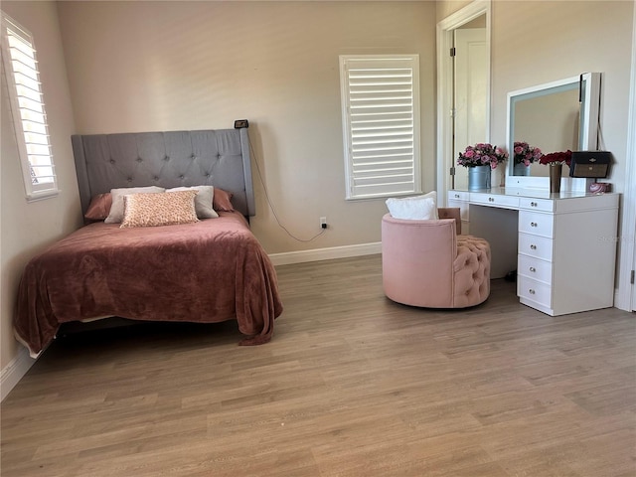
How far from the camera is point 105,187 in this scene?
4098mm

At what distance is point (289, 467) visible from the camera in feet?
5.21

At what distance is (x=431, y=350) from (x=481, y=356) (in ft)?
0.89

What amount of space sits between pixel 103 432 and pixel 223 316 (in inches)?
37.4

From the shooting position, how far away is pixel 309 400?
6.64ft

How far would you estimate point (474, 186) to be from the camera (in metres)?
3.81

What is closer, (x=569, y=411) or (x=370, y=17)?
(x=569, y=411)

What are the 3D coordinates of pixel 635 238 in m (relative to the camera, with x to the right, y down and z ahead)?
(2.10, 0.00, 2.81)

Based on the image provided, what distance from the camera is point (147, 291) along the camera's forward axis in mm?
2566

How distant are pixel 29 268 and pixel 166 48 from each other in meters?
2.68

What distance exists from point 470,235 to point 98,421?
3042 millimetres

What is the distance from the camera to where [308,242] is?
4.78 metres

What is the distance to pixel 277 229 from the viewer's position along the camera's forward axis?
15.3 feet

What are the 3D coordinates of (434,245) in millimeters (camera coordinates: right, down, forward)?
(804, 51, 2928)

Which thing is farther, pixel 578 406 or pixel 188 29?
pixel 188 29

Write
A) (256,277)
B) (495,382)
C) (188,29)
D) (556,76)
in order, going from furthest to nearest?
1. (188,29)
2. (556,76)
3. (256,277)
4. (495,382)

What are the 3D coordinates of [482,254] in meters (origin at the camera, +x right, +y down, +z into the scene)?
(1.17, 0.12, 3.03)

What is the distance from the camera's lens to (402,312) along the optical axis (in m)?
3.10

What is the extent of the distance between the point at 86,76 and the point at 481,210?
12.6ft

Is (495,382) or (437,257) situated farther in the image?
(437,257)

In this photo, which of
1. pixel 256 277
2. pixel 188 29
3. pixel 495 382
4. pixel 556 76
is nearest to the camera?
pixel 495 382

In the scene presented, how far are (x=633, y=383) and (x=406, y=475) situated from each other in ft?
4.23

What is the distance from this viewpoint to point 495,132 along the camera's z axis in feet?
13.2
